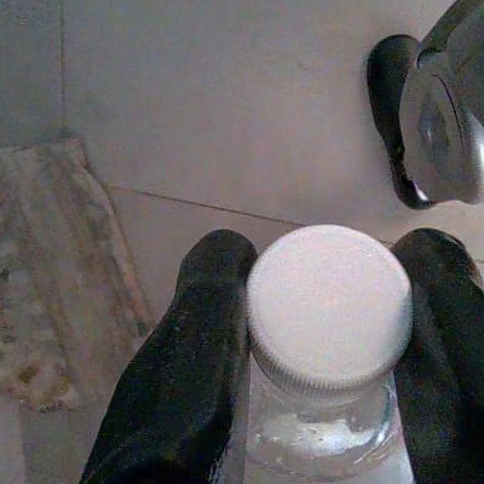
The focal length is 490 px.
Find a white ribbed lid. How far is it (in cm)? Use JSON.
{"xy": [328, 292], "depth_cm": 8.1}
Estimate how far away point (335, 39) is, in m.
0.53
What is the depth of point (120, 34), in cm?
55.6
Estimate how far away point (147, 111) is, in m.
0.58
